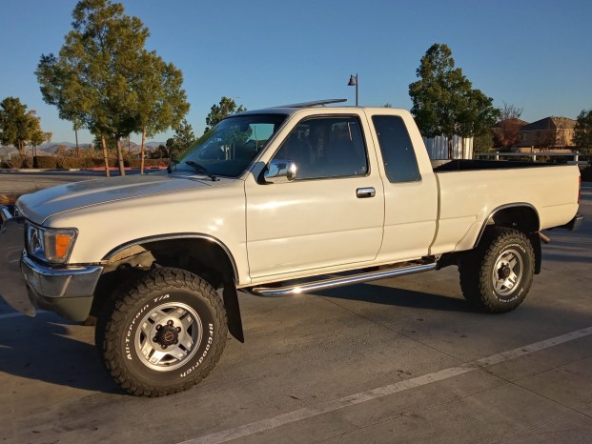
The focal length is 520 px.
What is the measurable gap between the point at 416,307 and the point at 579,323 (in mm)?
1576

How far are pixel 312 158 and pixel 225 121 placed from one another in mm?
1219

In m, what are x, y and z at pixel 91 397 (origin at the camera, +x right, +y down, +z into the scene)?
(-1.46, 1.26, 3.72)

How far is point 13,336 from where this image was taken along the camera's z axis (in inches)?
194

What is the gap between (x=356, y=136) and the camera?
15.2 feet

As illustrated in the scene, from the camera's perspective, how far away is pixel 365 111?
4.75 metres

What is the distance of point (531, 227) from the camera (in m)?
5.72

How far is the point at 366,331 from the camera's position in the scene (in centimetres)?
503

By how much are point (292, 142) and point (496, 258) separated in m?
2.51

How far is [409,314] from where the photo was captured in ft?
18.1

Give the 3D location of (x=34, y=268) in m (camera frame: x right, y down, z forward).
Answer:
(-1.74, 0.31, 3.46)

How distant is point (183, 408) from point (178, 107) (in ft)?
58.0

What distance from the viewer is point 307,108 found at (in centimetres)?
450

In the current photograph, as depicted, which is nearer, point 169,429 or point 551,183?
point 169,429

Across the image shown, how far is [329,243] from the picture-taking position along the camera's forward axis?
4.33 m

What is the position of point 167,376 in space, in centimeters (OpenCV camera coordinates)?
(-92, 111, 374)

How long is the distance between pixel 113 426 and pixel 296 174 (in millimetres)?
2248

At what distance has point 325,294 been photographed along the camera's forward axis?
6.26 meters

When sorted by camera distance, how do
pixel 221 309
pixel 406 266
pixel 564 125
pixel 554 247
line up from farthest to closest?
pixel 564 125, pixel 554 247, pixel 406 266, pixel 221 309

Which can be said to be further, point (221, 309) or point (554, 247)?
point (554, 247)

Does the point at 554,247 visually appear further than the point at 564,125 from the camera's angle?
No

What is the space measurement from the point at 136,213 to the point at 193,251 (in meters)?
0.63

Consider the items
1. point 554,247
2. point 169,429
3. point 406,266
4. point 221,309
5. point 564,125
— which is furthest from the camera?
point 564,125
